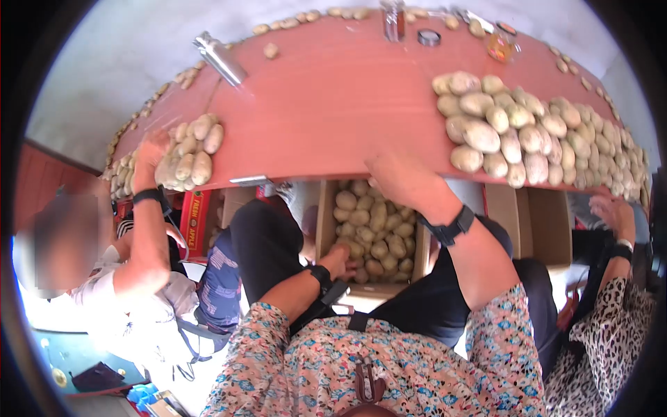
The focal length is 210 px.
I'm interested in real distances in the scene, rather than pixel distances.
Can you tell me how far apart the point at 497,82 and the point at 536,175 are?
0.213m

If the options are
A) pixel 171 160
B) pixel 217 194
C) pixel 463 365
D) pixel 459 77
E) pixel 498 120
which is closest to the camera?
pixel 463 365

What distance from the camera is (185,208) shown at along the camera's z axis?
72.3 centimetres

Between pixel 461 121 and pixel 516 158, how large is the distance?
13.1 centimetres

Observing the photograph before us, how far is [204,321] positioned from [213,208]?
0.531 m

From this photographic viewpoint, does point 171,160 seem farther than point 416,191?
Yes

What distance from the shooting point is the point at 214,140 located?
477mm

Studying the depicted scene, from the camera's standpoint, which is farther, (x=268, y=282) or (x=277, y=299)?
(x=268, y=282)

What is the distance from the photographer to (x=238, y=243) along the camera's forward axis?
0.385 meters

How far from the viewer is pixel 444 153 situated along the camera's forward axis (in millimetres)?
396

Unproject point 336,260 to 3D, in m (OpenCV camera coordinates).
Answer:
(-0.012, 0.086, 0.477)

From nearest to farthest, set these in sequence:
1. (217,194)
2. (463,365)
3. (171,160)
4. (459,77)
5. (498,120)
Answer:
(463,365), (498,120), (459,77), (171,160), (217,194)

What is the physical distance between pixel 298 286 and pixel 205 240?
2.247 ft

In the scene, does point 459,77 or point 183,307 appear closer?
point 459,77

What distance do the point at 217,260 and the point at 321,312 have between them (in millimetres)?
285

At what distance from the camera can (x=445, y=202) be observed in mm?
242

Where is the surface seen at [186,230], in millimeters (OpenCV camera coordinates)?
(-647, 34, 724)

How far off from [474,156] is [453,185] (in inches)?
18.48

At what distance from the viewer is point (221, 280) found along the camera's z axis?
47.5 cm

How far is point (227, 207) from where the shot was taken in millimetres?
626

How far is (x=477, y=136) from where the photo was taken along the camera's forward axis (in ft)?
0.957

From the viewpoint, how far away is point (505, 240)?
0.942 feet

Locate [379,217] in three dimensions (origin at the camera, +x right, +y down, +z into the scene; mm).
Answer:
(104, -12, 582)
